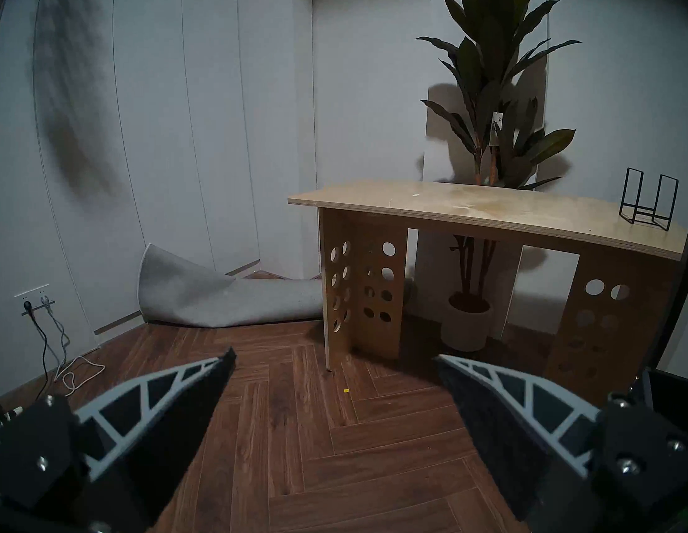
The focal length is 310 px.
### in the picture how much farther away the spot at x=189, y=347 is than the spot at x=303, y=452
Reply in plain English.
Around 20.0 inches deeper.

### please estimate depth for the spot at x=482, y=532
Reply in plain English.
About 26.0 inches.

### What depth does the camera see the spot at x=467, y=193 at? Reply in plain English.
Looks like 39.9 inches.

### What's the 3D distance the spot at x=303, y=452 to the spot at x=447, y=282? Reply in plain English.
Approximately 40.2 inches.

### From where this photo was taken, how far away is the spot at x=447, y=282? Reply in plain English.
Approximately 59.5 inches.

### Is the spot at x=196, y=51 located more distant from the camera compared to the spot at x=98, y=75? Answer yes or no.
Yes.

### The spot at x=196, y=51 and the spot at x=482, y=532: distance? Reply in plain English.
That's roughly 94.9 inches.

